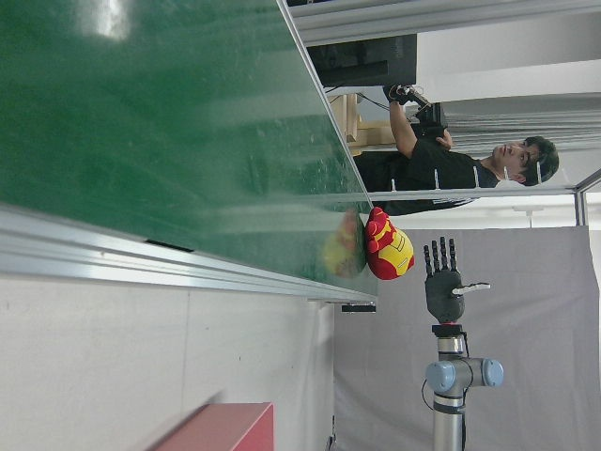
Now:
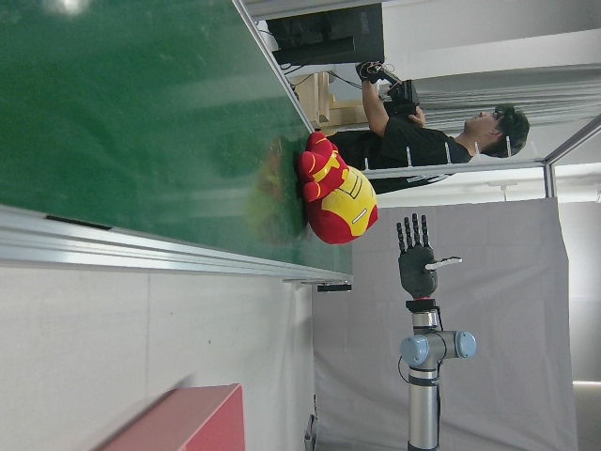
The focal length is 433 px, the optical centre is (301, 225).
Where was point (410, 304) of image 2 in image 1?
[436, 329]
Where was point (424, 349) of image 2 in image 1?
[451, 376]
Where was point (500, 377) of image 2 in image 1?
[525, 408]
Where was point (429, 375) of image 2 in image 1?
[455, 402]
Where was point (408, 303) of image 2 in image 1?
[434, 327]
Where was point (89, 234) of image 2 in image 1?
[175, 256]
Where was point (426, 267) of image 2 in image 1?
[453, 291]
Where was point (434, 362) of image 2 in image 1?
[460, 389]
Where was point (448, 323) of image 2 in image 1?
[474, 350]
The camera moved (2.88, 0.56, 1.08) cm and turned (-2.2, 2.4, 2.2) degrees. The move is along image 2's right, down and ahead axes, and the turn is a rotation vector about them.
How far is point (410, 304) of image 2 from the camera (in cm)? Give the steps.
Same point in image 1: (436, 329)
Lens distortion: small
Without the rotation = (436, 329) rotated by (2.2, -2.4, -2.2) degrees = (419, 306)
Parallax in x = 419 − 410 = 9 px, too small to triangulate
Estimated depth ≈ 129.0 cm
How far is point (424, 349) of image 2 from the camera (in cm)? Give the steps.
Same point in image 1: (451, 376)
Lens distortion: small
Without the rotation = (451, 376) rotated by (2.2, -2.4, -2.2) degrees = (434, 350)
Parallax in x = 434 − 424 = 10 px
Pixels from centre = 434 − 301 = 133 px
Depth = (focal length × move right − pixels from centre × move ahead) / parallax = (433 × 2.88 − 133 × 1.08) / 10 = (1247.04 − 143.64) / 10 = 1103.4 / 10 = 110.3 cm
